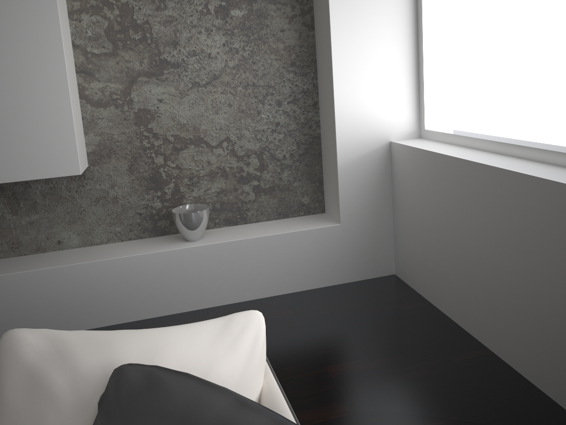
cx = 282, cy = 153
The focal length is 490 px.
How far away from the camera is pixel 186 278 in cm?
281

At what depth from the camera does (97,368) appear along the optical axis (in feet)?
3.09

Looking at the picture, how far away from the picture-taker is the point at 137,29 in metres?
2.82

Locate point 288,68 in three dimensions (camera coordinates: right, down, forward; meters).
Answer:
(0.04, -0.54, 3.08)

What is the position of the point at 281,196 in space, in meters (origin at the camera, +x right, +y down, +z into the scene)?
(-0.01, 0.28, 3.18)

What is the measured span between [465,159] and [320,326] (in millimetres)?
1137

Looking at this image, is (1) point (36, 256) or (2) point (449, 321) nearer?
(2) point (449, 321)

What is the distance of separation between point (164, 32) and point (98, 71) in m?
0.44

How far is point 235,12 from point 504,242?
1951 mm

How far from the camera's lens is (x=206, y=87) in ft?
9.74

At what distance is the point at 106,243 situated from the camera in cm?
295

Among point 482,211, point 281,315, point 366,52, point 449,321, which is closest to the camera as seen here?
point 482,211

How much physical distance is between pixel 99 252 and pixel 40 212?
0.42 m

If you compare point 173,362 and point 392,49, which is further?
point 392,49

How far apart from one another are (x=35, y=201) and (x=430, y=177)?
87.9 inches

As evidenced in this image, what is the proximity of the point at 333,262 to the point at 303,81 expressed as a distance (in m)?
1.16

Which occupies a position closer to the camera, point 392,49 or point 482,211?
point 482,211

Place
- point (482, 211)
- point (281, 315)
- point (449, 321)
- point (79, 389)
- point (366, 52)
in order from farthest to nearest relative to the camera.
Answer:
1. point (366, 52)
2. point (281, 315)
3. point (449, 321)
4. point (482, 211)
5. point (79, 389)

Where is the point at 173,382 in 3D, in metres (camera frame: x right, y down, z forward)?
(-0.19, 0.40, 0.85)

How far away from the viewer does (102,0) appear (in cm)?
276

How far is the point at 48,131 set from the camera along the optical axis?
2522mm

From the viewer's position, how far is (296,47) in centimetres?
307

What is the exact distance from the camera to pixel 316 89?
10.3 ft
